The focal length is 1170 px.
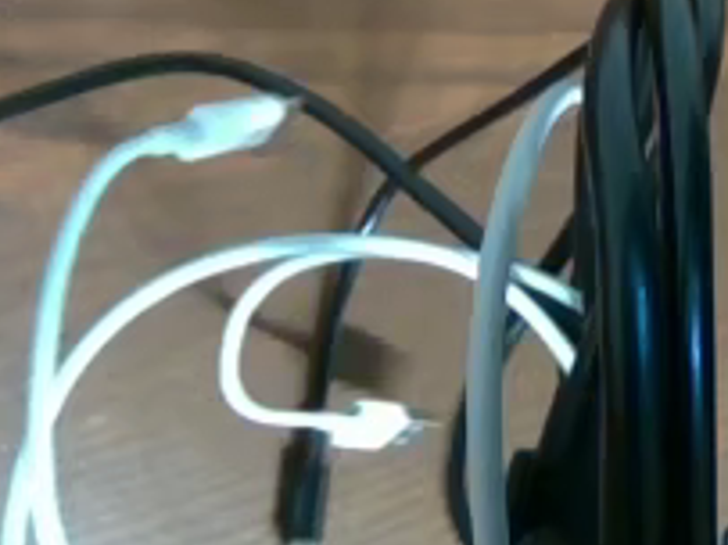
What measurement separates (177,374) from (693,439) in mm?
235

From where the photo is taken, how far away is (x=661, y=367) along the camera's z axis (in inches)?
3.39

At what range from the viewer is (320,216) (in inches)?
12.71

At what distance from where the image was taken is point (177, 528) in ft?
1.025

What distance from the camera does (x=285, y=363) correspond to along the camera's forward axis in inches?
12.63

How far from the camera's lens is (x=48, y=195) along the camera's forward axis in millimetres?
298

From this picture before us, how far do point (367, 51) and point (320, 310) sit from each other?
71mm

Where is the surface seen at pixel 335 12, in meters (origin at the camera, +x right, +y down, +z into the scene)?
(-0.007, -0.070, 0.322)

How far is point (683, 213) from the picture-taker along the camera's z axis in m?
0.088

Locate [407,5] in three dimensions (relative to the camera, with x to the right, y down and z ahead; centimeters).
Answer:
(1.2, -7.5, 32.9)

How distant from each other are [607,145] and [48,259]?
224 millimetres

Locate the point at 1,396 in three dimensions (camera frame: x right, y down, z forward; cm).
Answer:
(-7.9, 2.7, 29.7)

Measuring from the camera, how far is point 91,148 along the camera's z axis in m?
0.301

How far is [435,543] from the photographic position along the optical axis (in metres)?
0.338

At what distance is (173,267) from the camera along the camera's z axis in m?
0.309
